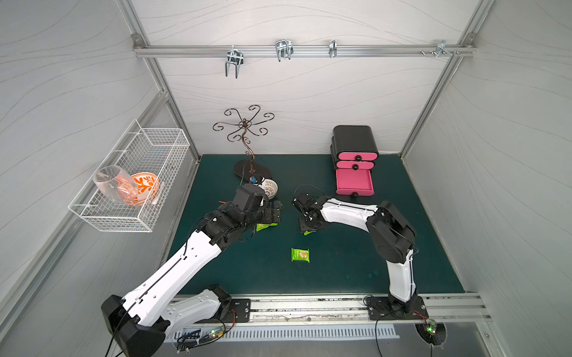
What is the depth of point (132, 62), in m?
0.793
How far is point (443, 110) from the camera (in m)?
0.963
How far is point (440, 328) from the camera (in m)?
0.738
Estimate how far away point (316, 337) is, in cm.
71.2
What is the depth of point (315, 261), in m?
0.864
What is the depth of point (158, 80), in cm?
90.5
